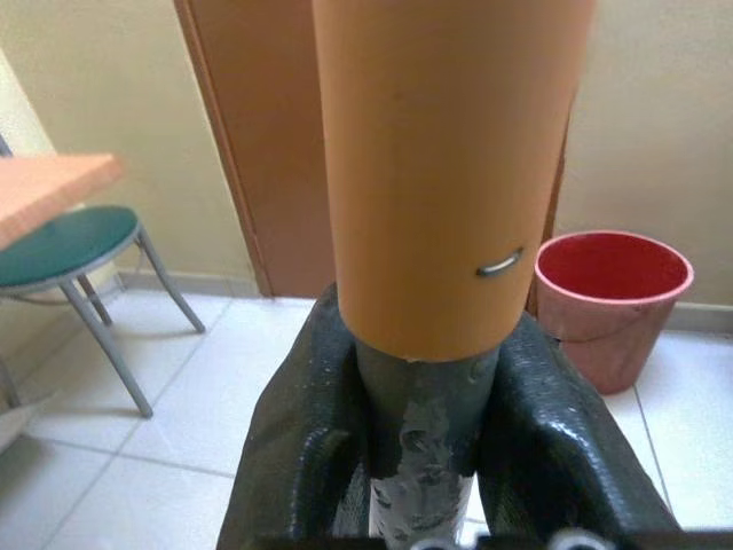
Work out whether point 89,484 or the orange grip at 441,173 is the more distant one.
Point 89,484.
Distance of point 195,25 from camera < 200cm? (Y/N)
Y.
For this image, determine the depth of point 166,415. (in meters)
1.068m.
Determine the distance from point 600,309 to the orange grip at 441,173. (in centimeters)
92.1cm.
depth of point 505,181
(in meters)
0.055m.
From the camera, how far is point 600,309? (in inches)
34.2in.
